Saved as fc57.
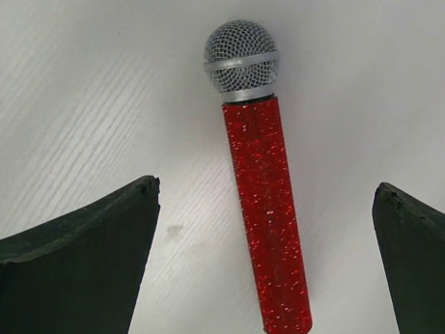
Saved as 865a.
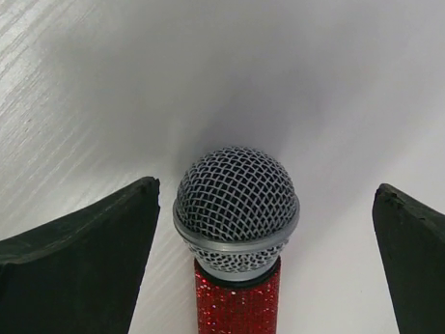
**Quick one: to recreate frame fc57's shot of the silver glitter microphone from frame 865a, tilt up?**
no

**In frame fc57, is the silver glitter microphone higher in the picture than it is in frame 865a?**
yes

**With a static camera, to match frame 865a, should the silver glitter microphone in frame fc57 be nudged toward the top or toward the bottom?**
toward the bottom

